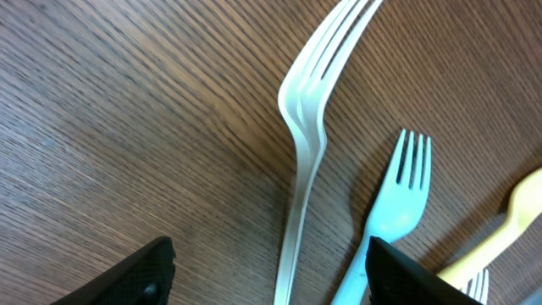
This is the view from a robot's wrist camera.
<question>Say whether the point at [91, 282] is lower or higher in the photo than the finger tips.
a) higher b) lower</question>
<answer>b</answer>
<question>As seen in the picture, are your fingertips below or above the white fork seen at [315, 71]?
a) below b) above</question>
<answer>a</answer>
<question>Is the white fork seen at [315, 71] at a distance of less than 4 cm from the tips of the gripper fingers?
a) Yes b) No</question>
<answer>b</answer>
